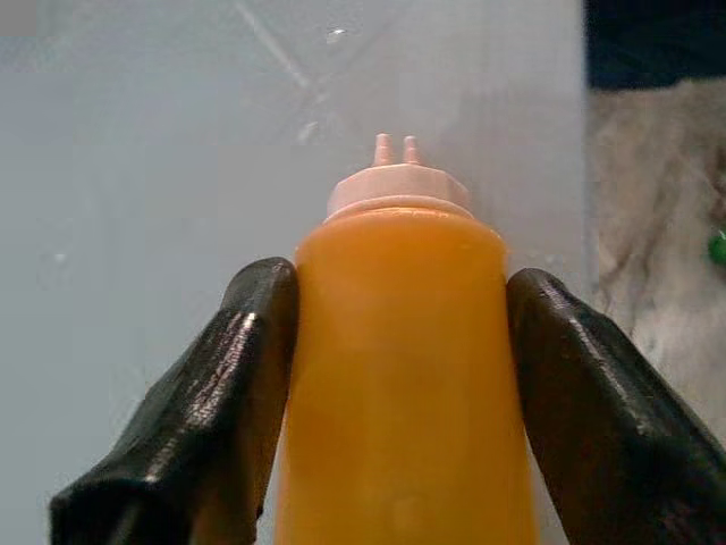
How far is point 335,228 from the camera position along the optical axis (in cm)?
9.4

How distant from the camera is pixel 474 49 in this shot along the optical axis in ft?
0.516

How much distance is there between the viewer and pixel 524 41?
0.151m

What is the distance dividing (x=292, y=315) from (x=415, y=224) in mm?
30

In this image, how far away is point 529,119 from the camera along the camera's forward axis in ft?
0.453

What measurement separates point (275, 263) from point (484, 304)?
1.71 inches

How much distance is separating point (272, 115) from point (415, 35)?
0.206ft

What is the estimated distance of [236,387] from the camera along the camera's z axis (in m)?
0.063

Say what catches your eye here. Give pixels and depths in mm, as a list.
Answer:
- orange sauce bottle (402, 374): 79 mm

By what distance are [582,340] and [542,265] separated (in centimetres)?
5.3

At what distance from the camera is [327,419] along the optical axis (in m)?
0.081

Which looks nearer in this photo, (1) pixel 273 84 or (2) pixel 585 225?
(2) pixel 585 225

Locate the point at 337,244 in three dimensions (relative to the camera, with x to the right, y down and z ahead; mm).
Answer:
(-5, -5, 92)

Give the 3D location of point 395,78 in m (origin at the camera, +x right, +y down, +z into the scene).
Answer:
(0.012, -0.068, 0.165)

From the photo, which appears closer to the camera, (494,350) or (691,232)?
(494,350)

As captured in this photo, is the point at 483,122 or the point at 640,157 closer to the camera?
the point at 483,122

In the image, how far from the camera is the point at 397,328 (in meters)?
0.082

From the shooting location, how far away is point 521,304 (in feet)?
0.287
